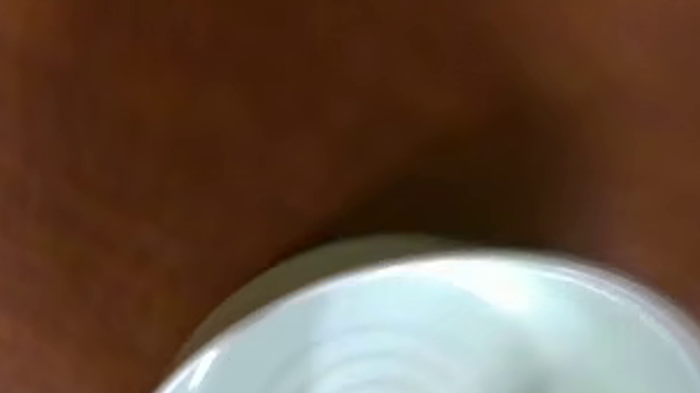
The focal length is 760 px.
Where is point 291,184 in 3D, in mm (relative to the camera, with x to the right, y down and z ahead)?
(-12, -2, 155)

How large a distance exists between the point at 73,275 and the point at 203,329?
0.093ft

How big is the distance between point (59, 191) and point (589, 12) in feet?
0.366

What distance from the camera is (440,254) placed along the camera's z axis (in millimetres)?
156

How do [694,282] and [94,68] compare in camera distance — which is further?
[694,282]

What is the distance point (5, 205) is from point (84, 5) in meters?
0.041

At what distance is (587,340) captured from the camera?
16.7 centimetres

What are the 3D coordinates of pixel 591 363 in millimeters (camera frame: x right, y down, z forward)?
(55, 38, 169)

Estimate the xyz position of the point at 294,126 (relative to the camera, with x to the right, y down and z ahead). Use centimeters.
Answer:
(-1.1, -1.3, 15.2)

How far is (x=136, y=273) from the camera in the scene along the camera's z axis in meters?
0.153

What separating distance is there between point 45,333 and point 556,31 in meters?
0.121

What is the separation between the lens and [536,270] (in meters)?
0.161

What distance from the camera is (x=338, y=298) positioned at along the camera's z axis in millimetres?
157

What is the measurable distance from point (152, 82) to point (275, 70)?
2.3 cm

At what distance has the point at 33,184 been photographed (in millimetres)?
145

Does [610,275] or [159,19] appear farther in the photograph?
[610,275]

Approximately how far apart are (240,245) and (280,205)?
0.038 ft

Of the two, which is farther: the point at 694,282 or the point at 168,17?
the point at 694,282

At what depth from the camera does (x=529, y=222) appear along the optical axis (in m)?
0.167

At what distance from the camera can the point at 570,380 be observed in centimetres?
17.1

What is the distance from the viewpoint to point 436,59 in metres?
0.154
